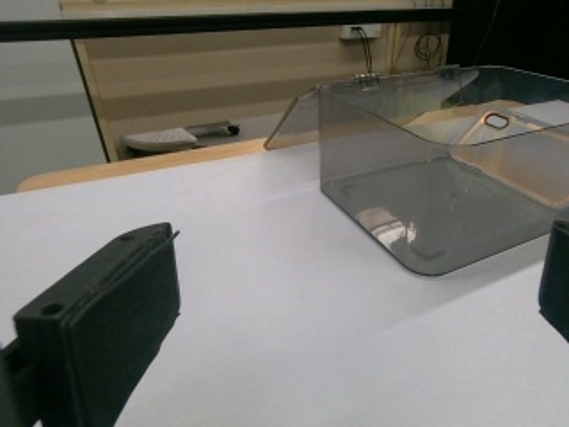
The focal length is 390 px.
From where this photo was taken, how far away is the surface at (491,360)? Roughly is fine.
8 inches
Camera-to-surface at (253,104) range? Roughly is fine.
60 inches
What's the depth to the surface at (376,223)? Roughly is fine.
12 inches
